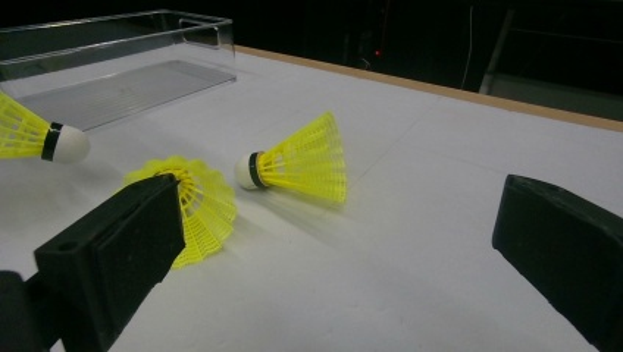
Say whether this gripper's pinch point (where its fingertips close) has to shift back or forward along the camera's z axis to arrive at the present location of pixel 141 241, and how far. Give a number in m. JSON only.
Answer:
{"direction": "back", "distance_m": 0.046}

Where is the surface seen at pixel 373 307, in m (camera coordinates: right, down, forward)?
(0.033, 0.067, 0.163)

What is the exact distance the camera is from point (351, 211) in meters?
0.223

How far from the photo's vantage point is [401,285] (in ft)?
0.572

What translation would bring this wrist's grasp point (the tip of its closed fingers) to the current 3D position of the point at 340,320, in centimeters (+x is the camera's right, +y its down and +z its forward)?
(0.6, 6.3, 4.5)

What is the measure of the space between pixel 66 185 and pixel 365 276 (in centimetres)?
23.2

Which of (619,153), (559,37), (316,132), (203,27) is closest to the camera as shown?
(316,132)

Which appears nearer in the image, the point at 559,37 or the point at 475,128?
the point at 475,128

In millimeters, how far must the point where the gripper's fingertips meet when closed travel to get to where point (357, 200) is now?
125

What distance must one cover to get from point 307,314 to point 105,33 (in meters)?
0.457

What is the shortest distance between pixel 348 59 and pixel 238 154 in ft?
4.914

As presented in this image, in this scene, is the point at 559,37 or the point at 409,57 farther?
the point at 409,57

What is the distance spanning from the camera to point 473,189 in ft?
0.809

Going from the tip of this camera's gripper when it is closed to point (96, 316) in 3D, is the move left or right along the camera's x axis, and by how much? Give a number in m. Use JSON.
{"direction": "left", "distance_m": 0.045}

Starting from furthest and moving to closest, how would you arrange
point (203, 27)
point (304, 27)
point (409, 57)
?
1. point (409, 57)
2. point (304, 27)
3. point (203, 27)

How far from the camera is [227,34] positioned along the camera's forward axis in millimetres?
401

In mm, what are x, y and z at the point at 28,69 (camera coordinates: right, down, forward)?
(-227, -87, 256)

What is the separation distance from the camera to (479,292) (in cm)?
17.1

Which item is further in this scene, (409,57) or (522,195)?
(409,57)

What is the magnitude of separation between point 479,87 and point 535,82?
0.215 meters

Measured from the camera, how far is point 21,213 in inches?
8.52

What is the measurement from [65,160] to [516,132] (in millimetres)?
398

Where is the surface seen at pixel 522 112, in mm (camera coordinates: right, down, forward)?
(262, -80, 391)

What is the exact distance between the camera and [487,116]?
1.176ft

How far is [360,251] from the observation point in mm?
194

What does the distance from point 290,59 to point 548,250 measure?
20.79 inches

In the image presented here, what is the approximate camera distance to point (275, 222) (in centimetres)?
21.3
